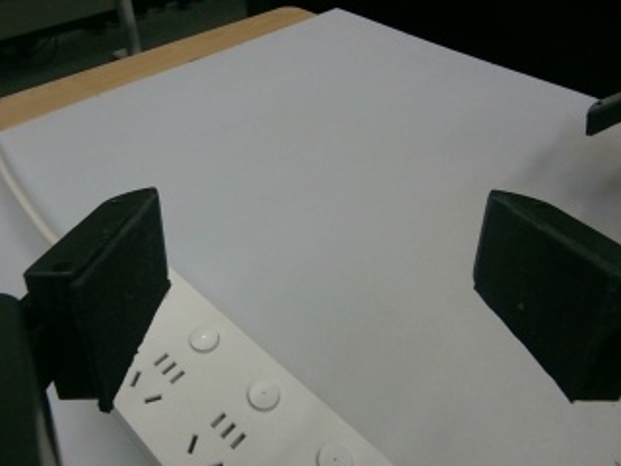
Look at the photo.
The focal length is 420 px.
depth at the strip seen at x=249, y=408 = 8 inches
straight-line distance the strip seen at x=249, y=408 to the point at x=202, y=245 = 5 inches
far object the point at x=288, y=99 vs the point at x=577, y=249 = The point at x=288, y=99
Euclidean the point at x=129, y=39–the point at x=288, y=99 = 68 inches
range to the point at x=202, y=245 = 12 inches
